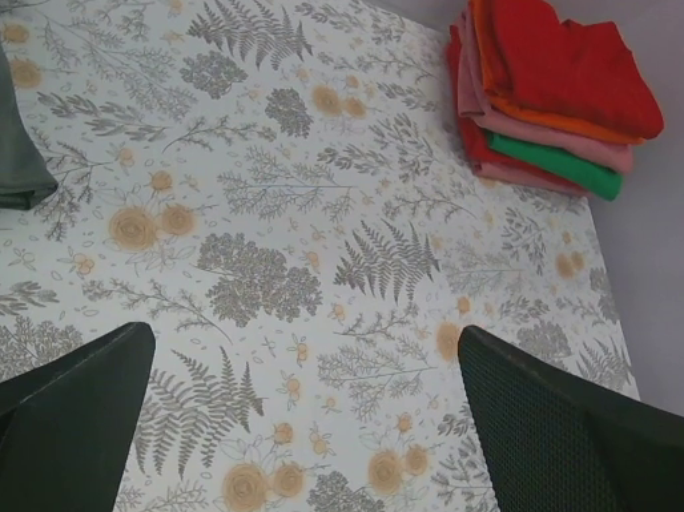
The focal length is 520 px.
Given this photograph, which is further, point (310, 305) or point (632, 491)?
point (310, 305)

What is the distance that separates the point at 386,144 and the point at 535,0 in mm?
302

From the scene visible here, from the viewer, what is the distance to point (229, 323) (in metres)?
0.46

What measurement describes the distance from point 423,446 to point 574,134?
1.460 ft

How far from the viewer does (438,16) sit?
2.583 ft

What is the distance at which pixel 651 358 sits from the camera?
809 mm

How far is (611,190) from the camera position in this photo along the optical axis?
2.590 feet

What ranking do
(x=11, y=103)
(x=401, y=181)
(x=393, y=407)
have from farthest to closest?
(x=401, y=181), (x=393, y=407), (x=11, y=103)

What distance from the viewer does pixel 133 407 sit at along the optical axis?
132 mm

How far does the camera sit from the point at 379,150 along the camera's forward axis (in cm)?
63.9

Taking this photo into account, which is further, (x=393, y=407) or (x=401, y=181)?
(x=401, y=181)

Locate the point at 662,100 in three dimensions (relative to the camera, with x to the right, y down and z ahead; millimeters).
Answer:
(489, -238, 834)

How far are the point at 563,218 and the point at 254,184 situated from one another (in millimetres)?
521

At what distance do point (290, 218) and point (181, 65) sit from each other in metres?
0.19

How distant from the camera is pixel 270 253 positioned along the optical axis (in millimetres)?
505

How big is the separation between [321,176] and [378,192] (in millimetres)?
78

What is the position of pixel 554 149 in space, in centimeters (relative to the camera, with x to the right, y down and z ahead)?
(28.3, -14.2, 72.1)

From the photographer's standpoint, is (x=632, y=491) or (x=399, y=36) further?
(x=399, y=36)

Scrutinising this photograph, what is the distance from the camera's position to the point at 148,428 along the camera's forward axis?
0.39m

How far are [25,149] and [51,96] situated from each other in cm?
8.1

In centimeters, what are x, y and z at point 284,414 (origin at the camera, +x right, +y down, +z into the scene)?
(-5.2, 14.1, 45.9)

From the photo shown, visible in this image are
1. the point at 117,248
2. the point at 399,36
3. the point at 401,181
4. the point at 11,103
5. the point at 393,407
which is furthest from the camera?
the point at 399,36

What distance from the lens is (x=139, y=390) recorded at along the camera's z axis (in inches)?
5.36
